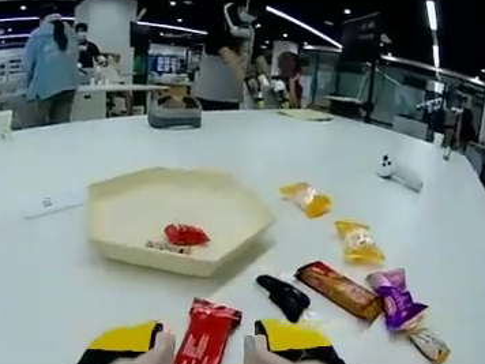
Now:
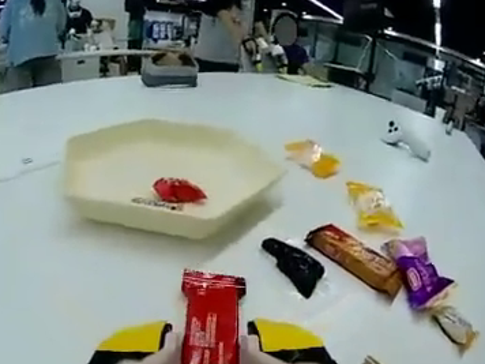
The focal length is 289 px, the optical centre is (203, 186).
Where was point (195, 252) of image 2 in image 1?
[198, 288]
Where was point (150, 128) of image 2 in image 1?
[158, 175]
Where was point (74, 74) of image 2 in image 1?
[81, 109]
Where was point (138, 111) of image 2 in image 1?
[145, 153]
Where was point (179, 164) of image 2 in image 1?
[185, 208]
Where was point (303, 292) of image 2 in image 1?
[290, 319]
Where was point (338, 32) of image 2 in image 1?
[338, 61]
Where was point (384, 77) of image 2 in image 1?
[385, 105]
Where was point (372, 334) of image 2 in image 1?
[351, 354]
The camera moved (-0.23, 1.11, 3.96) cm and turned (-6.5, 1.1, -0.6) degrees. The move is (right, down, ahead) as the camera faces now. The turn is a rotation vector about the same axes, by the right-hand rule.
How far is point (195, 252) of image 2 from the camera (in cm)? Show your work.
Match in image 1: (198, 288)
Lens distortion: small
Corrected for the turn = (198, 288) rotated by (6.5, -1.1, 0.6) degrees = (192, 252)
Shift in x = 192 - 195 = -3 px, too small to triangulate
Depth by eye ~ 19.9 cm
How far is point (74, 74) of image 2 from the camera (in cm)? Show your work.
Match in image 1: (81, 109)
Lens distortion: too large to triangulate
Depth by eye ~ 231.4 cm
